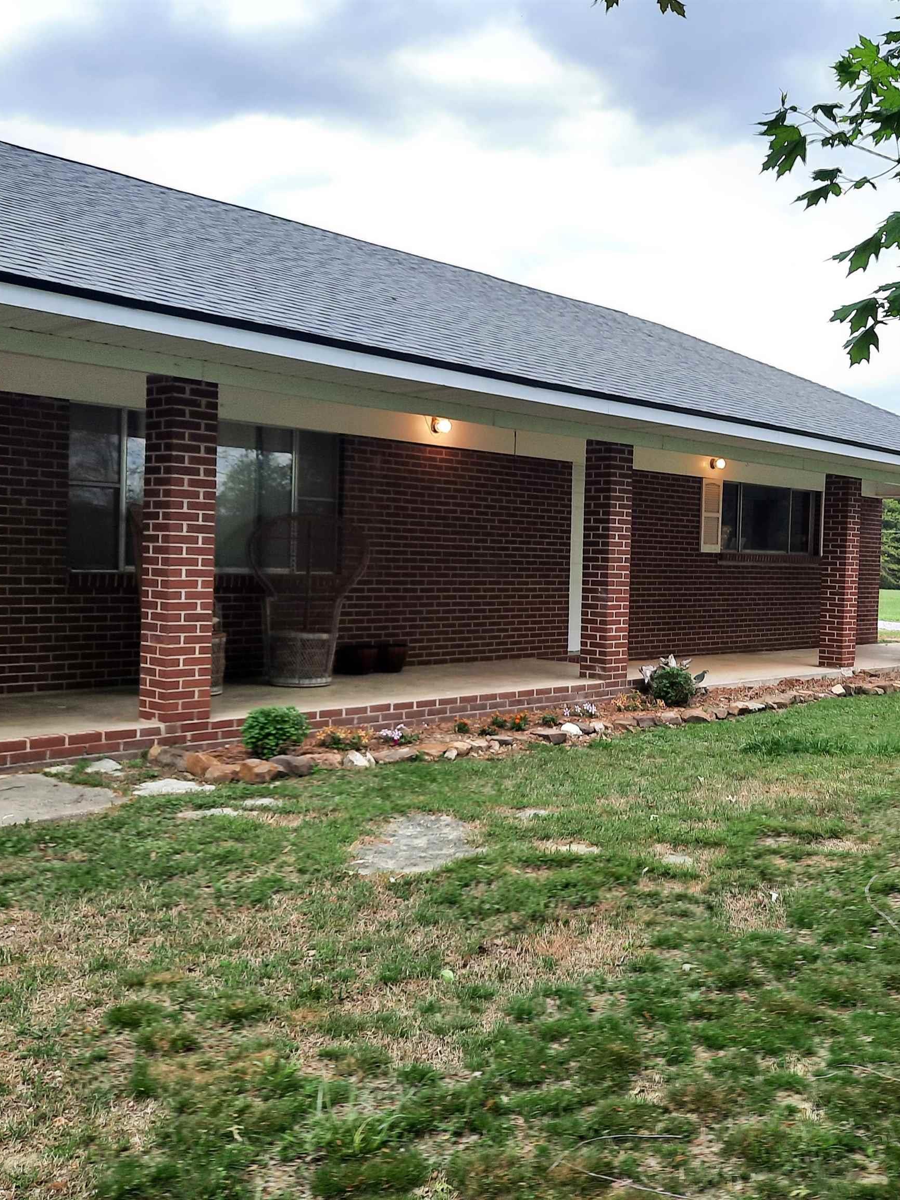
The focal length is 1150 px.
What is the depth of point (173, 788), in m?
6.021
